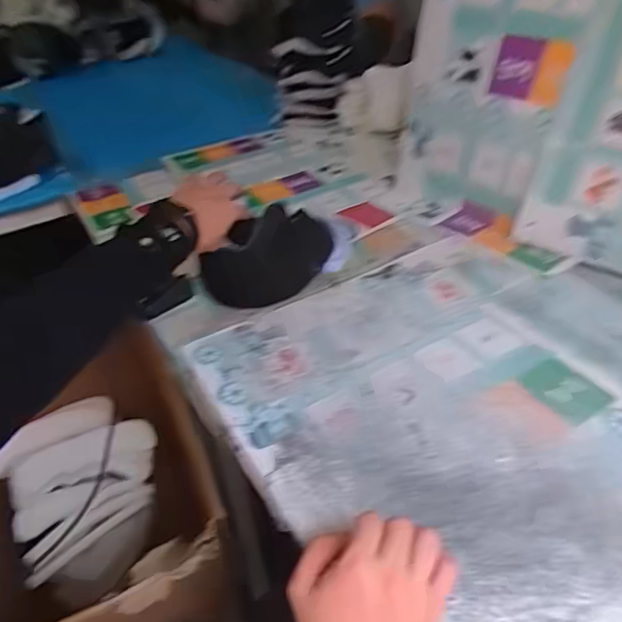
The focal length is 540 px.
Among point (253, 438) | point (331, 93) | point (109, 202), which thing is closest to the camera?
point (253, 438)

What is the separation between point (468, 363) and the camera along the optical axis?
25.99 inches

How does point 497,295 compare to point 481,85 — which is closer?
point 497,295

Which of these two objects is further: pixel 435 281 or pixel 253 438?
pixel 435 281

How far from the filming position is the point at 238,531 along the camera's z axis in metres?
1.078

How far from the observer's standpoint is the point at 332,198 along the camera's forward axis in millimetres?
1073

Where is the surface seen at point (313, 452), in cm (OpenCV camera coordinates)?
(0.3, 14.9, 57.1)

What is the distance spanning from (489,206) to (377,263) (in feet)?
0.694

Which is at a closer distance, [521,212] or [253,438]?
[253,438]

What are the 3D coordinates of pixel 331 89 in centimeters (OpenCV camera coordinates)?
(5.1, -55.2, 135.3)

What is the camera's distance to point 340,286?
0.819 m

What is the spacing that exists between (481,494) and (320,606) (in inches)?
7.83

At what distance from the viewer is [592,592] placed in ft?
1.437

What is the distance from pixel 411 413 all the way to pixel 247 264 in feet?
1.003

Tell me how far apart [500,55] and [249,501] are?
903 millimetres

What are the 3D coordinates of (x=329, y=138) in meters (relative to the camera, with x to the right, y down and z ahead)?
(0.048, -0.434, 1.367)

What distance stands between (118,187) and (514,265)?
801 millimetres

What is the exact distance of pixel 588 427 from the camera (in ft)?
1.889

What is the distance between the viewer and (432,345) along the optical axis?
694 millimetres

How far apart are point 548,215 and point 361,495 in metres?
0.525

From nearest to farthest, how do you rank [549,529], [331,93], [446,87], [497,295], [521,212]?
[549,529], [497,295], [521,212], [446,87], [331,93]

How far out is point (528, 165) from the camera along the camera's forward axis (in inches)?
33.22

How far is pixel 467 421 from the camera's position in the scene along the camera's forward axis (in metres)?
0.590
